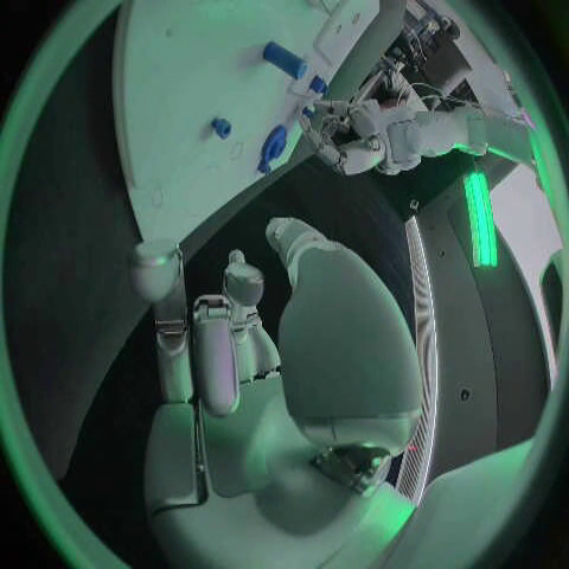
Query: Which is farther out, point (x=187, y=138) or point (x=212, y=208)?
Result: Point (x=212, y=208).
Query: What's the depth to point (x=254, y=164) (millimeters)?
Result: 246 millimetres.
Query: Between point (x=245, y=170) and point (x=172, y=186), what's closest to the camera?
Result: Point (x=172, y=186).
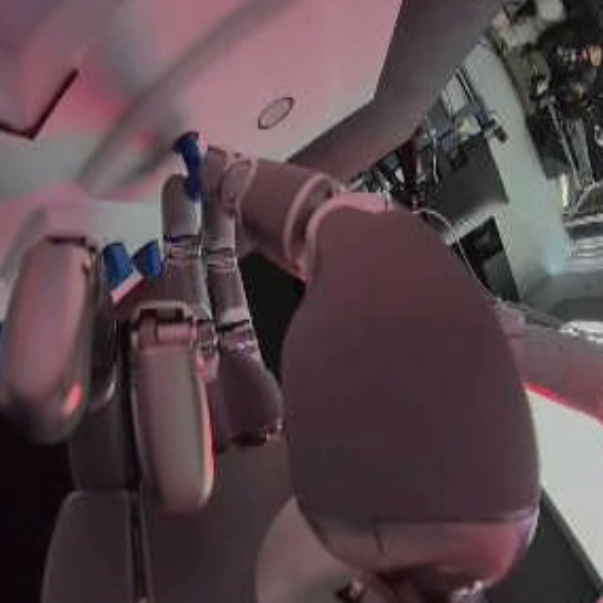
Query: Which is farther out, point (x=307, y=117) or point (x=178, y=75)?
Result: Point (x=307, y=117).
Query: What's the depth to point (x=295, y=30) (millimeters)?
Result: 91 millimetres.
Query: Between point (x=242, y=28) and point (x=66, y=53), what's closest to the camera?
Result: Point (x=66, y=53).
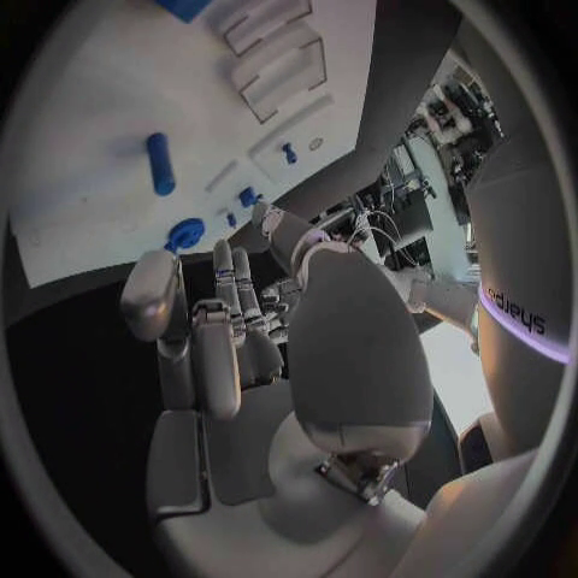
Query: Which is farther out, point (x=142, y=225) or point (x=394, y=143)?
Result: Point (x=394, y=143).
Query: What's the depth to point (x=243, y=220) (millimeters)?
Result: 339 millimetres.
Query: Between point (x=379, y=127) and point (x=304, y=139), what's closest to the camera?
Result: Point (x=304, y=139).
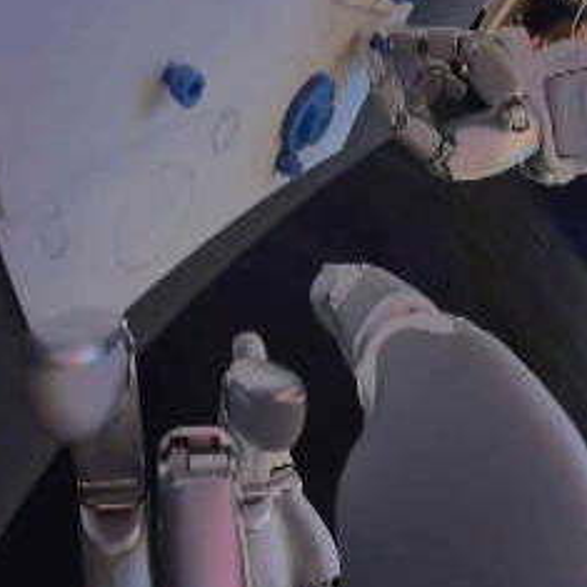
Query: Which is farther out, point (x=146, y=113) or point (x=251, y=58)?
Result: Point (x=251, y=58).
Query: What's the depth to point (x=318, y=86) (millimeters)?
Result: 261 millimetres.
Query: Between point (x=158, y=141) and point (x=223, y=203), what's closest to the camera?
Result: Point (x=158, y=141).
